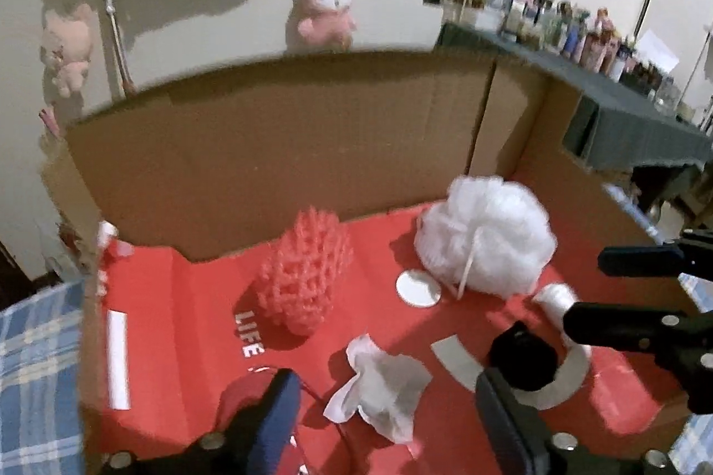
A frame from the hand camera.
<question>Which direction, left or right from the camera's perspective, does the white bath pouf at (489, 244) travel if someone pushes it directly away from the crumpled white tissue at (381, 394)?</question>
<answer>right</answer>
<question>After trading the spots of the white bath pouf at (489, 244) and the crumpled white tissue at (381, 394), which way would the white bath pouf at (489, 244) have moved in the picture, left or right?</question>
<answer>left</answer>
